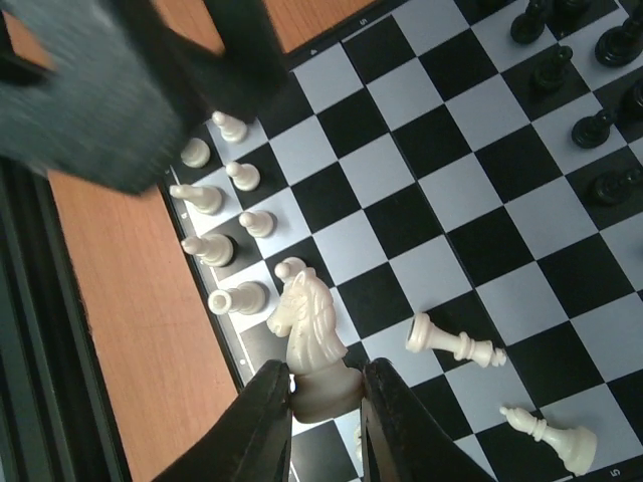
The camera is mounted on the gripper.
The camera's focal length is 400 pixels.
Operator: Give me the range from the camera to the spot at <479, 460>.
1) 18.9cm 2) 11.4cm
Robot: 1
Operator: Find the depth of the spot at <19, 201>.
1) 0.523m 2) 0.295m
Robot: 2
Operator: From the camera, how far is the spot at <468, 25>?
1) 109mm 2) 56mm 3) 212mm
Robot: 3
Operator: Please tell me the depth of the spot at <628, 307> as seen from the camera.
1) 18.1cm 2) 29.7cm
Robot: 1
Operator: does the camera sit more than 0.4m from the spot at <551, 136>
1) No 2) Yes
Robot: 1
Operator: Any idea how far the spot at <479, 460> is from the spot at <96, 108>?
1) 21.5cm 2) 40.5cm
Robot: 1
